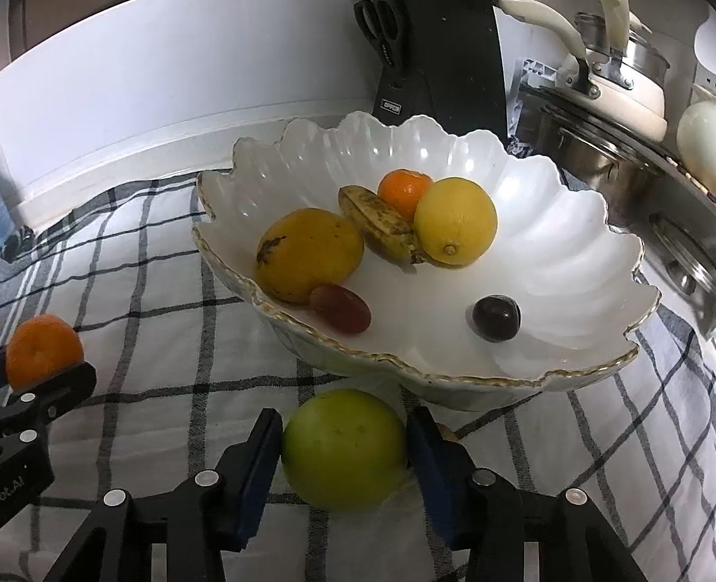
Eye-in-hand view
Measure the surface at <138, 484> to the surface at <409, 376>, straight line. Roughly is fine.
That's roughly 0.13 meters.

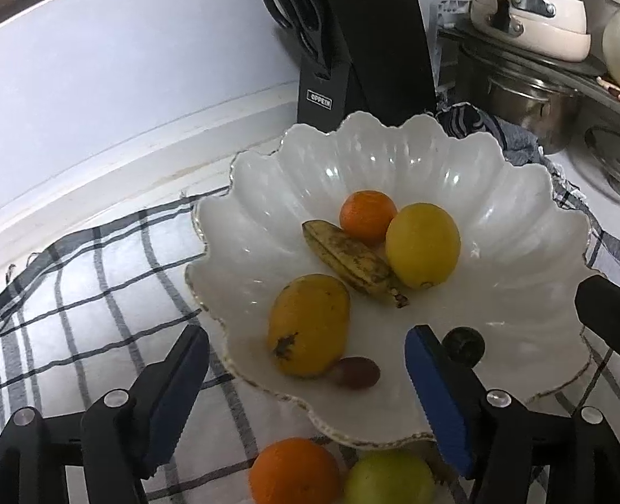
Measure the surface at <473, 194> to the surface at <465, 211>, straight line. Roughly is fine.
That's roughly 0.02 meters.

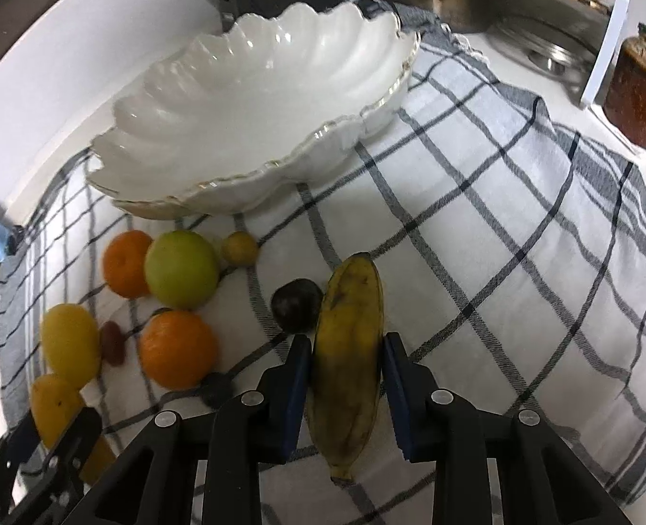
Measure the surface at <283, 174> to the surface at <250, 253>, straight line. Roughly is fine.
That's roughly 0.05 meters.

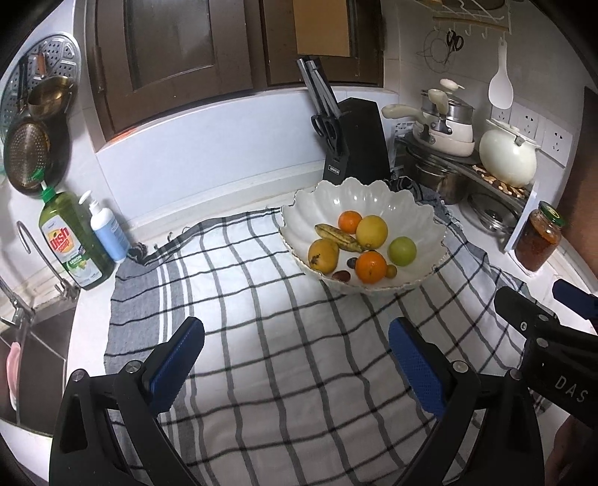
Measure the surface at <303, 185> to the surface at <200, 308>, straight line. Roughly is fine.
That's roughly 0.39 meters.

